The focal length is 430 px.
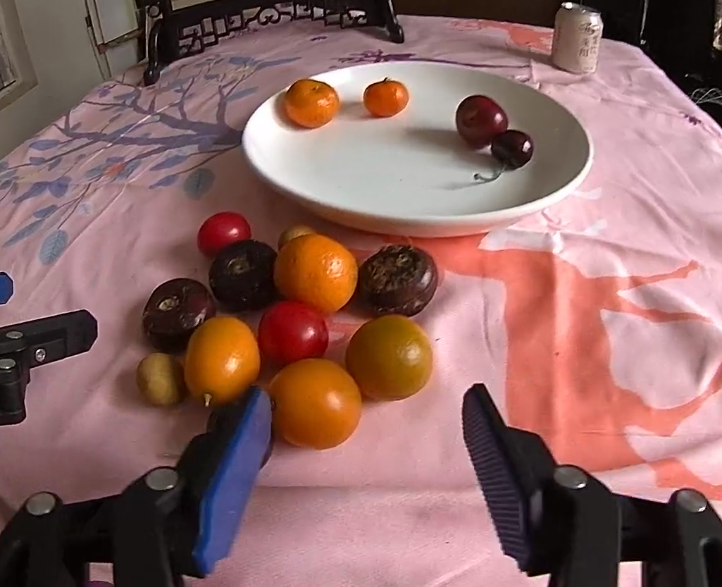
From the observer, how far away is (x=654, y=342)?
0.609ft

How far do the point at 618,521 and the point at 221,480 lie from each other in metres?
0.075

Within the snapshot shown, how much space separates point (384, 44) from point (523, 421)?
54.2 cm

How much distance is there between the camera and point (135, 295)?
236 mm

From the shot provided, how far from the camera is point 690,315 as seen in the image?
191mm

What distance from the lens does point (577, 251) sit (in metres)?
0.234

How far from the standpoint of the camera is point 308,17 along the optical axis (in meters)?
0.576

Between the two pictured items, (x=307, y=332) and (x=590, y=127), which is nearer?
(x=307, y=332)

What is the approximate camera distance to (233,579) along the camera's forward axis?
124mm

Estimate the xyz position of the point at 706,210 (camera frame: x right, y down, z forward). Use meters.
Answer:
(0.264, -0.062, 0.249)

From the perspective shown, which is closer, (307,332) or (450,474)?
(450,474)

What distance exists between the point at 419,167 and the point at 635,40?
3.600 feet

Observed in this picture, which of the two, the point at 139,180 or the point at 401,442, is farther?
the point at 139,180

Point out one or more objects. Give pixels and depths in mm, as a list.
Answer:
- wide white ceramic plate [414, 192]: 276 mm
- dark carved wooden screen stand [268, 14]: 562 mm
- pink tablecloth [618, 262]: 227 mm

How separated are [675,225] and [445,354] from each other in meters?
0.201

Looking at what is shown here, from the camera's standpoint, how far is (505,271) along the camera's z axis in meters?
0.231

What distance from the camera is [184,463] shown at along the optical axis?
8.3 centimetres

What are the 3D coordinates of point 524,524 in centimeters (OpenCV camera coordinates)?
(3.0, 4.3, 6.7)
